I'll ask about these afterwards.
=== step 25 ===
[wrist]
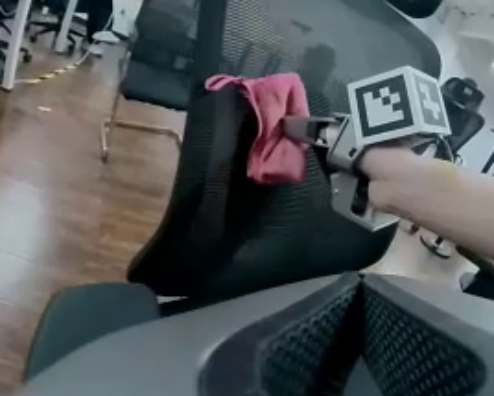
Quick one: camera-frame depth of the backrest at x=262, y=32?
331 mm
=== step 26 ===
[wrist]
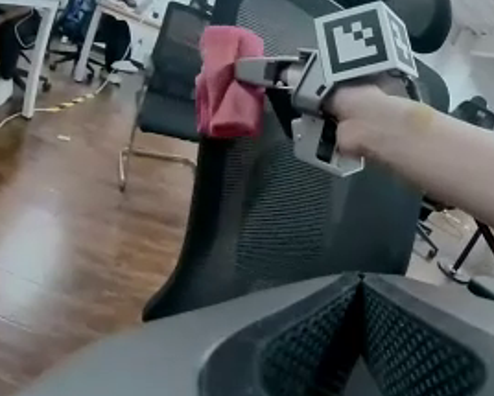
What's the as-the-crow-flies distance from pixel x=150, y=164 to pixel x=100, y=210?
520 mm
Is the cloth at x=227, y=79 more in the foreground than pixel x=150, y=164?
yes
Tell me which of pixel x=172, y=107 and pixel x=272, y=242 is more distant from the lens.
pixel x=172, y=107
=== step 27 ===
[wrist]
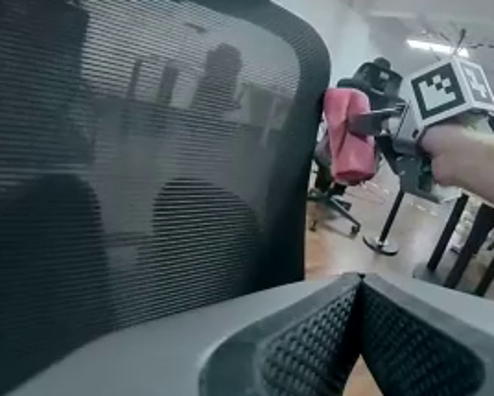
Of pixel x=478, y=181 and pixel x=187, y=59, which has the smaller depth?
pixel x=478, y=181
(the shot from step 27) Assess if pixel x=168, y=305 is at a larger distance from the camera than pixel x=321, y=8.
no
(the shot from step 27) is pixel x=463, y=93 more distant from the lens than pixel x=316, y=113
no
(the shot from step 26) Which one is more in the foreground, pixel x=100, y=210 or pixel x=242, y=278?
pixel x=242, y=278
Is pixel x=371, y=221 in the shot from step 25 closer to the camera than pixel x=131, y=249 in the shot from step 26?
yes
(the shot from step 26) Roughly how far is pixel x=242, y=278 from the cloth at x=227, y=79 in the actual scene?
263 mm
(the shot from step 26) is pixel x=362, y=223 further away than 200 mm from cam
yes
